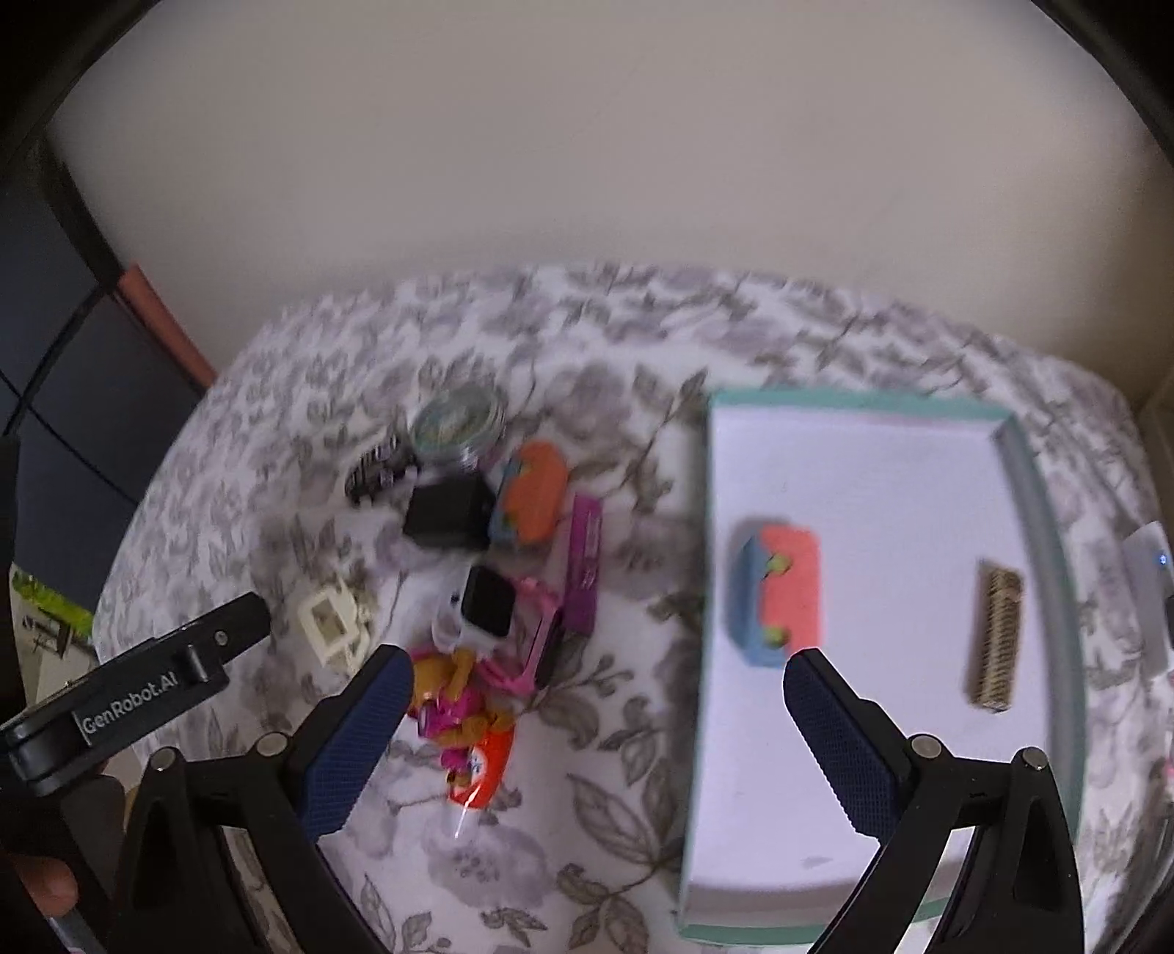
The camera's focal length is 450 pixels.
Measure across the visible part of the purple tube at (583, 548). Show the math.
Physical size: about 7.8 cm
Edge pixels: (577, 632), (588, 495)
Apparent size = sqrt((588 - 577)^2 + (632 - 495)^2) = 137 px
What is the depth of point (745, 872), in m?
0.156
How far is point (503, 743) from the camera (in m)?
0.201
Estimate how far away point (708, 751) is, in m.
0.191
